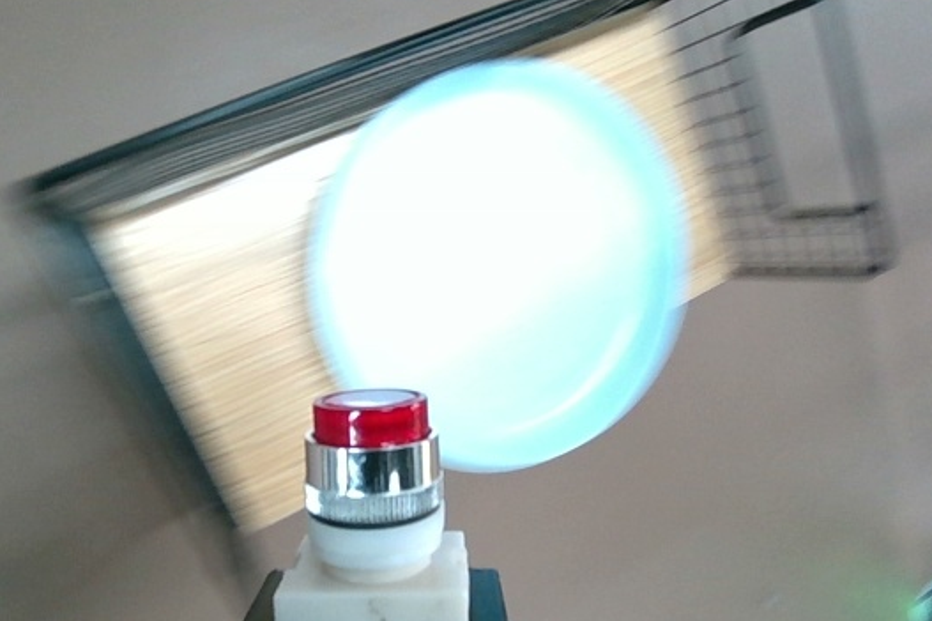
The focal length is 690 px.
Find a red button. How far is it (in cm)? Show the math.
Position in the image: (363, 416)
Edges: (313, 418), (427, 418)
Span in the image = 427 - 313 = 114 px
Physical span: about 2.3 cm
Depth = focal length * physical span / span in the image = 690 * 2.3 / 114 = 13.9 cm
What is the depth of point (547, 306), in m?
0.355
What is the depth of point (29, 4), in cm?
38.8
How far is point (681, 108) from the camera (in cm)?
37.9
